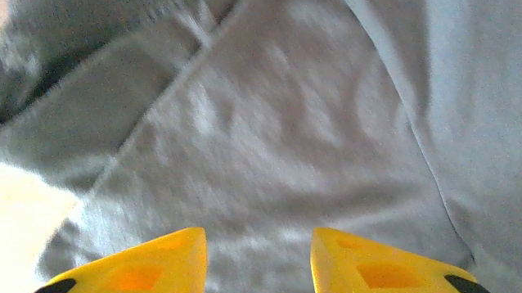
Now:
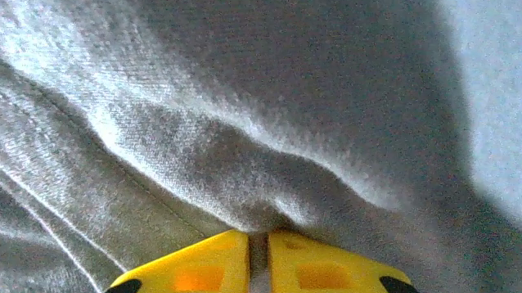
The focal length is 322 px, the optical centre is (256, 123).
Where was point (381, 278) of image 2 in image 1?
on the gripper
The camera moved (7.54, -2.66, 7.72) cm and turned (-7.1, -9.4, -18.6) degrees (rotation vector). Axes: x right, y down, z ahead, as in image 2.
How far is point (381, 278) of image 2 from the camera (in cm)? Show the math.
Same point in image 1: it moves with the camera, so can't triangulate
Estimated depth: about 6.2 cm
